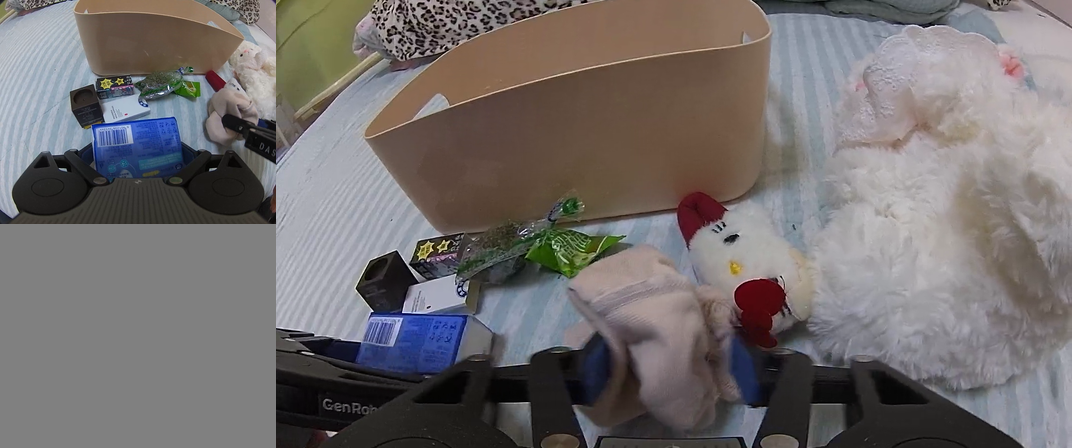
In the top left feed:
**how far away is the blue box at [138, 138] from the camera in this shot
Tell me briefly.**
The blue box at [138, 138] sits about 0.124 m away.

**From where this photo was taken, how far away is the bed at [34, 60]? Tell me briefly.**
It's 0.197 m away.

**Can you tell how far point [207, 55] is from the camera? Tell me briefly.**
It's 0.174 m away.

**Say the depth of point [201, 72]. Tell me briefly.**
0.221 m, roughly.

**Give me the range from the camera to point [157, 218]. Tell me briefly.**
That's 0.036 m.

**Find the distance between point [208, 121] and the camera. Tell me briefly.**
Its depth is about 0.162 m.

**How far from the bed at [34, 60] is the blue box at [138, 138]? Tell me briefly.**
Roughly 0.277 m.

